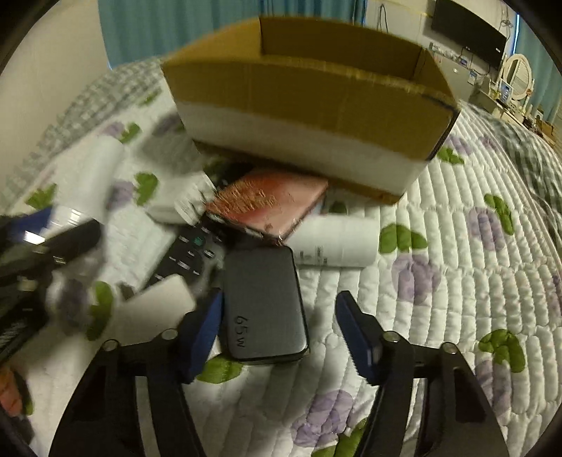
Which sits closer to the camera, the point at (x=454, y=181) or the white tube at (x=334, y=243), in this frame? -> The white tube at (x=334, y=243)
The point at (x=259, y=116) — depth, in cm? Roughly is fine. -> 13 centimeters
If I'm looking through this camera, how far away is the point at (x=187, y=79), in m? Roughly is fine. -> 0.12 meters
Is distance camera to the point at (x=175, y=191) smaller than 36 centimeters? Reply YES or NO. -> YES
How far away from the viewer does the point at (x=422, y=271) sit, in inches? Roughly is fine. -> 5 inches
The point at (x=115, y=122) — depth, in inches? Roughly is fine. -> 8 inches
